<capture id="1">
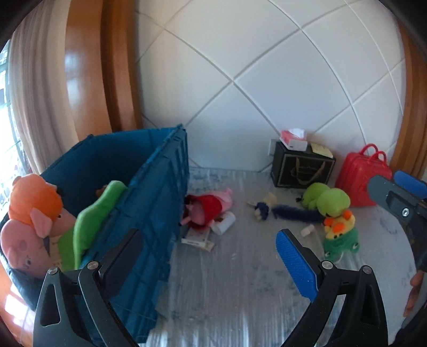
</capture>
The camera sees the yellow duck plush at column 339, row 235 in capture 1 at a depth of 38.9 cm.
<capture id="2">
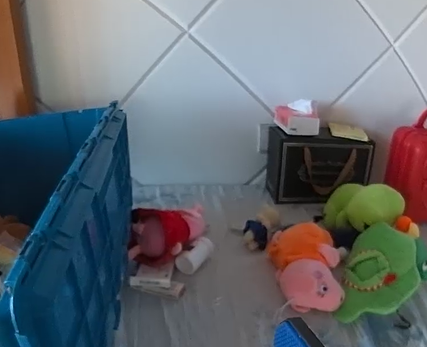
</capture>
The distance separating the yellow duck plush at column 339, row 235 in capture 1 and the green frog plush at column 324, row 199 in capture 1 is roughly 15.5 cm.
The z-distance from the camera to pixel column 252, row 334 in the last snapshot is 53.1 cm.
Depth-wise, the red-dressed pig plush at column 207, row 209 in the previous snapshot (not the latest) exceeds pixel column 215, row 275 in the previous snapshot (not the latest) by 8.9 cm.
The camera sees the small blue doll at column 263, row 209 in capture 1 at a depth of 58.0 cm.
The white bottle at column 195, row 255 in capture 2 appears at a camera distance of 66.6 cm.
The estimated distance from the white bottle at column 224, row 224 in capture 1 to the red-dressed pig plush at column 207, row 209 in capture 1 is 8.3 cm.
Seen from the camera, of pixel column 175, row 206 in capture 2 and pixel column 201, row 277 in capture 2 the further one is pixel column 175, row 206 in capture 2.
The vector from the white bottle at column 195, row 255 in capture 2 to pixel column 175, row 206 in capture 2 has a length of 27.3 cm.
